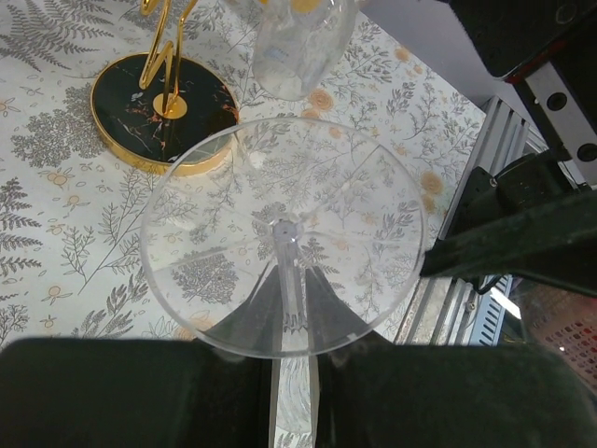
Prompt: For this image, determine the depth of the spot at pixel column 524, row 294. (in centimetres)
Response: about 51 centimetres

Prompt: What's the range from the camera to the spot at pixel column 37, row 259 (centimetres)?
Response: about 31 centimetres

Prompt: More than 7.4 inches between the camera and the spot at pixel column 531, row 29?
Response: no

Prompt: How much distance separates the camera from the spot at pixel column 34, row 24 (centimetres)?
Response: about 40 centimetres

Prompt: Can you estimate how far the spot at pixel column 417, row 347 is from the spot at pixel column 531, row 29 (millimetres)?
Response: about 131 millimetres

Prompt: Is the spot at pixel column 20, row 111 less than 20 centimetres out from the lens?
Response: no

